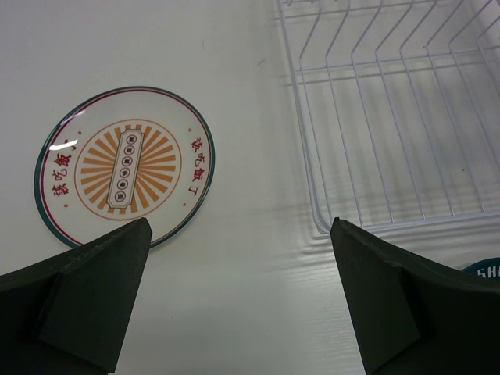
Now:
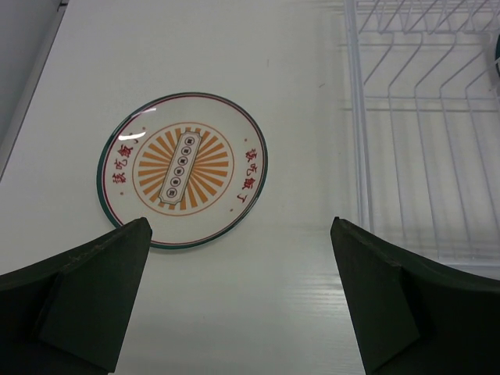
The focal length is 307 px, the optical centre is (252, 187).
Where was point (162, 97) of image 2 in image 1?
[95, 96]
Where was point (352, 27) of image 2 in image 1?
out of view
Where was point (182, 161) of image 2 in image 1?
[126, 161]
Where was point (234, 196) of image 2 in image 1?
[186, 190]
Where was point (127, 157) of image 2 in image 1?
[66, 166]
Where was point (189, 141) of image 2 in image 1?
[131, 139]
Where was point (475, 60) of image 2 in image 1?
[405, 18]
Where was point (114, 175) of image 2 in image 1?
[54, 187]
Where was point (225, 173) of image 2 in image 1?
[173, 168]
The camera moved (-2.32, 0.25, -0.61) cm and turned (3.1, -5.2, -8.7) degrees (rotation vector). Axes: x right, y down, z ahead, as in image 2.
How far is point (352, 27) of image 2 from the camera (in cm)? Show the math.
Same point in image 1: out of view, so can't triangulate
Estimated depth ≈ 44.3 cm
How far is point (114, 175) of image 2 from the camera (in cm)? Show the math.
Same point in image 1: (54, 187)
Lens distortion: small
Corrected for the turn = (54, 187) rotated by (-3.1, 5.2, 8.7) degrees = (92, 177)
Disparity in x = 92 − 114 = -22 px
Pixels from centre = 92 − 252 = -160 px
Depth = (focal length × move right − pixels from centre × move ahead) ÷ disparity = (307 × (-2.32) − (-160) × (-0.61)) ÷ (-22) = (-712.24 − 97.6) ÷ (-22) = -809.84 ÷ (-22) = 36.8 cm
